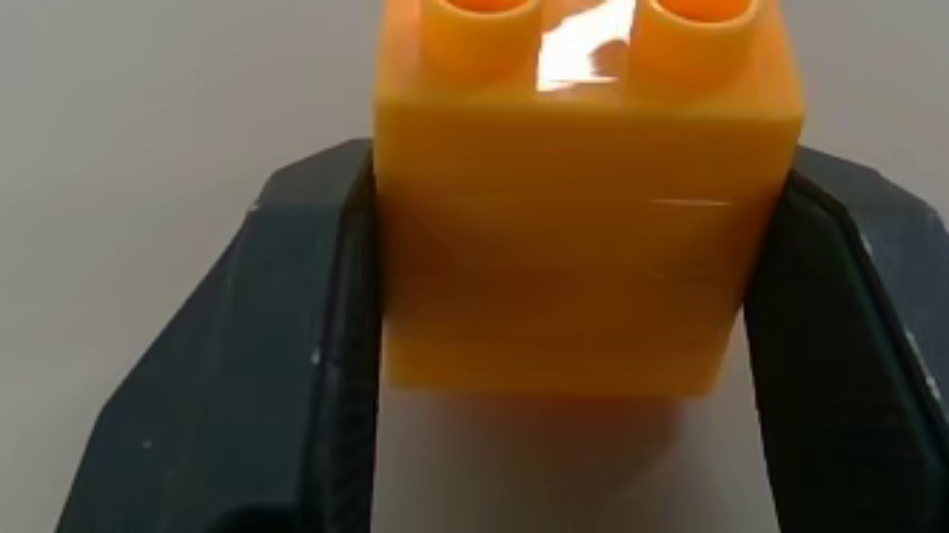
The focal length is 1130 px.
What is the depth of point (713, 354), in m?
0.097
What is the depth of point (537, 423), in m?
0.096
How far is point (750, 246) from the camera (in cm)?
9.0
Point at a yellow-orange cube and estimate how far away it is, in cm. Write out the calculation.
Pixel: (588, 135)
Endpoints: (374, 113), (798, 133)
Apparent size = √((798 - 374)² + (133 - 113)²) = 424 px
Real size ≈ 3.1 cm
Depth = focal length · real size / apparent size = 1130 · 3.1 / 424 = 8.3 cm
